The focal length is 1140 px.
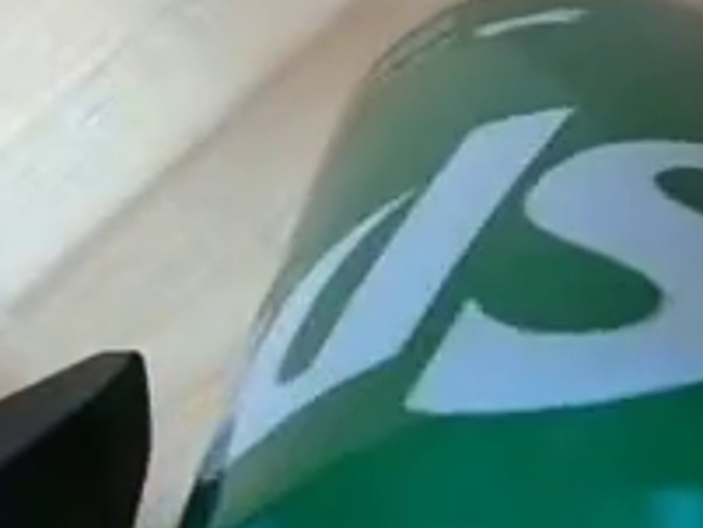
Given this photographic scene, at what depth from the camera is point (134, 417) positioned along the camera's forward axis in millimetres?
108

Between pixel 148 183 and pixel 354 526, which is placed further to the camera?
pixel 148 183

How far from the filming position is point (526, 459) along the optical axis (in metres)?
0.057

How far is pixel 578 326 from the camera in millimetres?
63

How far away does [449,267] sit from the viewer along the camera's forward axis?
73 millimetres

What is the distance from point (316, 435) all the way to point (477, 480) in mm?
12

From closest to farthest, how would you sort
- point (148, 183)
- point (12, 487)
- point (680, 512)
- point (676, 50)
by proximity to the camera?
point (680, 512)
point (12, 487)
point (676, 50)
point (148, 183)

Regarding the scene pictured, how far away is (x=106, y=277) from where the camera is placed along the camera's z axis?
6.93 inches

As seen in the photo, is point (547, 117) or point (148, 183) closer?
point (547, 117)

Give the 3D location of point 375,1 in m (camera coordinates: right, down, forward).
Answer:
(0.003, -0.036, 0.153)

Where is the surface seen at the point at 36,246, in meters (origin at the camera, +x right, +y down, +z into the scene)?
(-0.048, -0.003, 0.175)

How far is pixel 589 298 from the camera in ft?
0.214

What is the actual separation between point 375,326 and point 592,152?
2.3cm

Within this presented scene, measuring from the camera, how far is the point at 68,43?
160 millimetres

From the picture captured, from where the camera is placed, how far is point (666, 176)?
3.05 inches

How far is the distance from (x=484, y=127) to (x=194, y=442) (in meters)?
0.109

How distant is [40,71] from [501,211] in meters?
0.105

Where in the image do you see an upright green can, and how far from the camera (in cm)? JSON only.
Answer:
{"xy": [634, 421], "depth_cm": 5.7}
